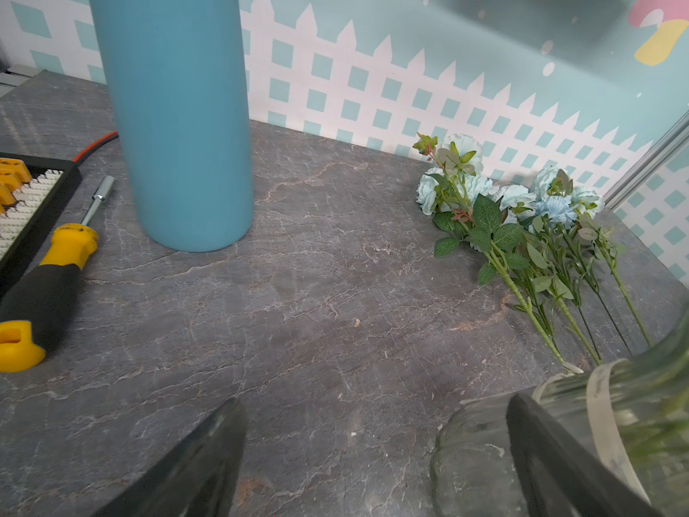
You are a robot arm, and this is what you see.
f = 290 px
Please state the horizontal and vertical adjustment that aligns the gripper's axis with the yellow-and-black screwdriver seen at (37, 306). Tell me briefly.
It's 8.5 inches to the left and 0.9 inches down.
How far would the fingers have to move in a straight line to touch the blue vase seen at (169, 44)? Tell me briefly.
Distance is 8.3 inches.
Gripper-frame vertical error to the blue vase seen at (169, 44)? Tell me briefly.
Move 4.4 inches up.
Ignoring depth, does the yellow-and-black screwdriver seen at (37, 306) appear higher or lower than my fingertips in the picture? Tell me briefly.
In the picture, the yellow-and-black screwdriver seen at (37, 306) appears higher than the fingertips.
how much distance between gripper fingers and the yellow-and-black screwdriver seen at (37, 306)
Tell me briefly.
I estimate 9.2 inches.
